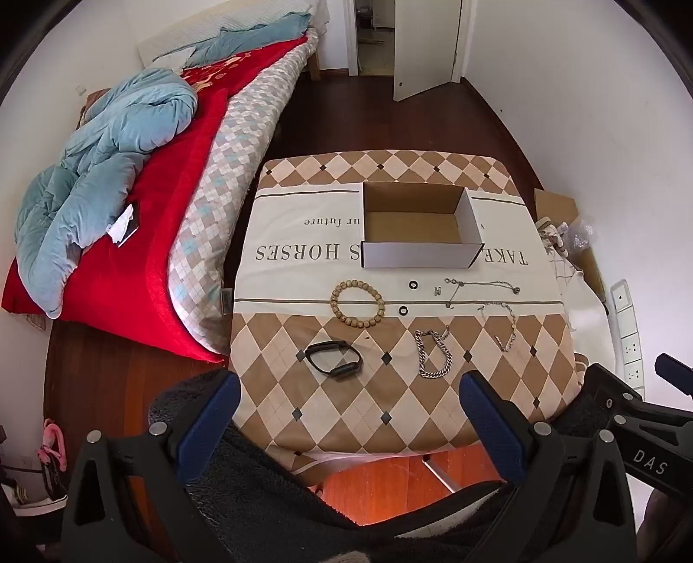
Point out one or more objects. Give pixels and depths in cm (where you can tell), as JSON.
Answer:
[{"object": "tiny clasp", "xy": [435, 290], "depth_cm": 39.3}, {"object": "thick silver chain", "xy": [433, 352]}, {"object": "empty open cardboard box", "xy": [415, 225], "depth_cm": 44.1}, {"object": "black band", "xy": [333, 359]}, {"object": "wooden bead bracelet", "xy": [358, 302]}, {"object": "thin necklace", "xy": [480, 285]}]

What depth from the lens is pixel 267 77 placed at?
2.475ft

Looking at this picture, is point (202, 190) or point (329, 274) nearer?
point (329, 274)

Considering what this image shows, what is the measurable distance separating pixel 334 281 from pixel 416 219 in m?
0.18

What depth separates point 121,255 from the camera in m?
0.40

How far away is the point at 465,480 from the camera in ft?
2.01

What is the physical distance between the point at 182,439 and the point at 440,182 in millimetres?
558

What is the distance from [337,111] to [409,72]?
565mm

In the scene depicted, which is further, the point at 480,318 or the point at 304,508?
the point at 480,318

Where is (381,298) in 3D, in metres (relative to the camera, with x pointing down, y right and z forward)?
(0.006, 0.048, 0.391)

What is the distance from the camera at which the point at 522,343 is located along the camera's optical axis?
1.151 feet

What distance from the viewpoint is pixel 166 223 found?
417 millimetres

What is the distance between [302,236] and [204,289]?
20.7 centimetres

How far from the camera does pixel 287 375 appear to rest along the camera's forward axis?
0.35 metres

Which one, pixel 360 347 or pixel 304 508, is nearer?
pixel 304 508

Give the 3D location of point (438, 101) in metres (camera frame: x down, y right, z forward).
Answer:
(-1.355, 0.627, 1.429)

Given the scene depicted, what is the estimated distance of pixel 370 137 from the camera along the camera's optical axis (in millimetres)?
1241

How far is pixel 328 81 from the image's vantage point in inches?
63.76
